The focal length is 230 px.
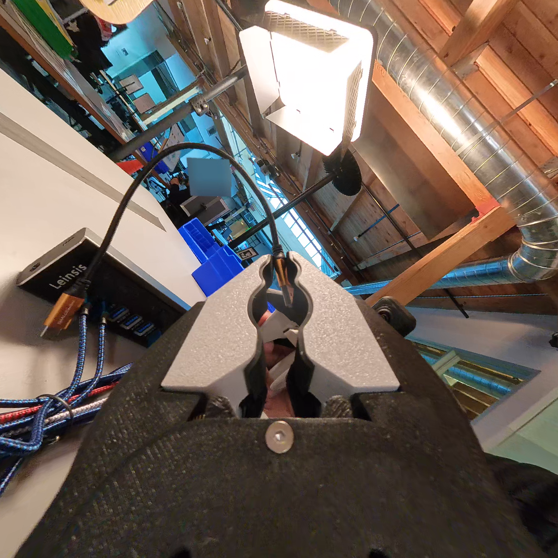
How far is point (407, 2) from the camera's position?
6.584ft

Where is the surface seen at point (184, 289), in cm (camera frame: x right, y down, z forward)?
(-17.0, 2.0, 42.4)

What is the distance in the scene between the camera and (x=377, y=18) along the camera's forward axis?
5.285 ft

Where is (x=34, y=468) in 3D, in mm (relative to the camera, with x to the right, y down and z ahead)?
(-107, 83, 102)

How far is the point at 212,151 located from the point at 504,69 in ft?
9.489

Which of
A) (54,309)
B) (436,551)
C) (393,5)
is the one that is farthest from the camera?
(393,5)

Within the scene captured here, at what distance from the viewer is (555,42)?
1538 mm

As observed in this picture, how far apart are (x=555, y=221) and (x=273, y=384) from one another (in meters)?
2.154

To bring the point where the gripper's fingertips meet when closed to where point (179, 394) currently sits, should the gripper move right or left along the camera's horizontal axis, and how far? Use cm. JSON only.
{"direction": "left", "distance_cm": 2.7}

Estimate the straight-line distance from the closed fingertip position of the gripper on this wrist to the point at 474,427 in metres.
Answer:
2.582

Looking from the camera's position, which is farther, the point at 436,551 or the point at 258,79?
the point at 258,79

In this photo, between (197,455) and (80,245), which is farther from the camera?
(80,245)

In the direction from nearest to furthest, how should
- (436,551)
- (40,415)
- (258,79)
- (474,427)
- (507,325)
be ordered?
(436,551) < (40,415) < (258,79) < (474,427) < (507,325)

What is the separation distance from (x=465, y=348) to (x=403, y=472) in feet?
11.478

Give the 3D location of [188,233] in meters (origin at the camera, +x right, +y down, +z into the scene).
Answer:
(-0.308, -0.155, 0.797)

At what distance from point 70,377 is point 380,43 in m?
2.445

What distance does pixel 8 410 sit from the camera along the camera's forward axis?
0.106 meters

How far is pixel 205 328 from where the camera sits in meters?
0.083

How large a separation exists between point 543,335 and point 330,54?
315.5 centimetres

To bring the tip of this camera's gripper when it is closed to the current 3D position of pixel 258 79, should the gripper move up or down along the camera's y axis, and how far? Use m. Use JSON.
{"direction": "up", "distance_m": 0.486}

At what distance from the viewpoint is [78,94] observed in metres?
1.279

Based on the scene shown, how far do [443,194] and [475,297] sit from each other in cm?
205.3

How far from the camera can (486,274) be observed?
2.070 metres

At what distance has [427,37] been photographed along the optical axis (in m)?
1.974

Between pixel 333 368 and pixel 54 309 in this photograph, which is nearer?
pixel 333 368

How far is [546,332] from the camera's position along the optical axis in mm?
2218

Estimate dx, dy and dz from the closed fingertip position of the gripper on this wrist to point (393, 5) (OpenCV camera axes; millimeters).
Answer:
(784, -1852, 1449)
